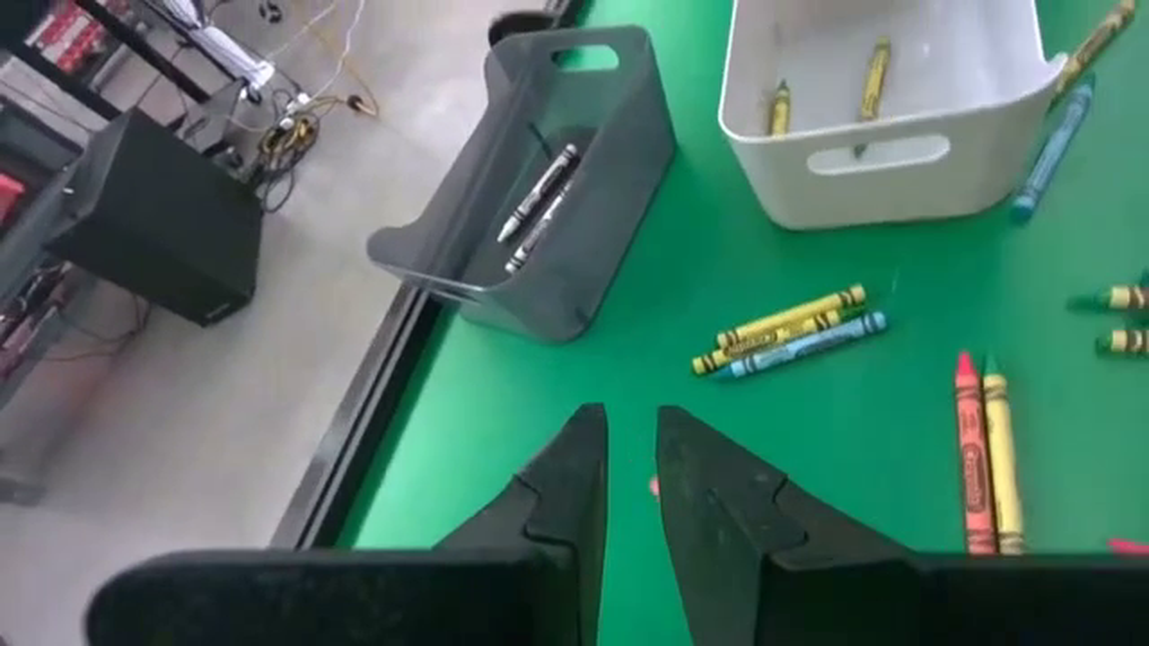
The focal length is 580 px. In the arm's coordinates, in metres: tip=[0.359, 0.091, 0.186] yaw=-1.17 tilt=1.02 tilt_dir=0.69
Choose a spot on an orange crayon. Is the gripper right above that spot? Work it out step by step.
Orange crayon: at (966, 383)
Going straight down, the gripper lands at: (787, 597)
Error right in the picture: about 0.093 m
Error up in the picture: about 0.077 m
Picture right, in the arm's axes = (cos(yaw), sin(yaw)) = (cos(-1.17), sin(-1.17)) = (0.390, -0.921)
Picture up, in the arm's axes = (-sin(yaw), cos(yaw)) = (0.921, 0.390)
Move = error right * picture right + error up * picture up = 0.093 * (0.390, -0.921) + 0.077 * (0.921, 0.390) = (0.107, -0.056) m
Target = tip + move = (0.359, 0.091) + (0.107, -0.056) = (0.466, 0.035) m
Length of the move = sqrt(0.107^2 + (-0.056)^2) = 0.121 m
Lined up (within 0.02 m)? 0.121 >= 0.02, so no
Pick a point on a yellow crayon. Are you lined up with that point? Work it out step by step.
Yellow crayon: at (851, 296)
Going straight down, the gripper lands at: (787, 597)
Error right in the picture: about 0.060 m
Error up in the picture: about 0.133 m
Picture right, in the arm's axes = (cos(yaw), sin(yaw)) = (cos(-1.17), sin(-1.17)) = (0.390, -0.921)
Picture up, in the arm's axes = (-sin(yaw), cos(yaw)) = (0.921, 0.390)
Move = error right * picture right + error up * picture up = 0.060 * (0.390, -0.921) + 0.133 * (0.921, 0.390) = (0.146, -0.003) m
Target = tip + move = (0.359, 0.091) + (0.146, -0.003) = (0.505, 0.088) m
Length of the move = sqrt(0.146^2 + (-0.003)^2) = 0.146 m
Lined up (within 0.02 m)? 0.146 >= 0.02, so no
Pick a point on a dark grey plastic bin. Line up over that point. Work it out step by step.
Dark grey plastic bin: at (568, 101)
Going straight down, the gripper lands at: (787, 597)
Error right in the picture: about -0.085 m
Error up in the picture: about 0.342 m
Picture right, in the arm's axes = (cos(yaw), sin(yaw)) = (cos(-1.17), sin(-1.17)) = (0.390, -0.921)
Picture up, in the arm's axes = (-sin(yaw), cos(yaw)) = (0.921, 0.390)
Move = error right * picture right + error up * picture up = -0.085 * (0.390, -0.921) + 0.342 * (0.921, 0.390) = (0.282, 0.212) m
Target = tip + move = (0.359, 0.091) + (0.282, 0.212) = (0.641, 0.303) m
Length of the move = sqrt(0.282^2 + 0.212^2) = 0.353 m
Lined up before moving (within 0.02 m)? 0.353 >= 0.02, so no
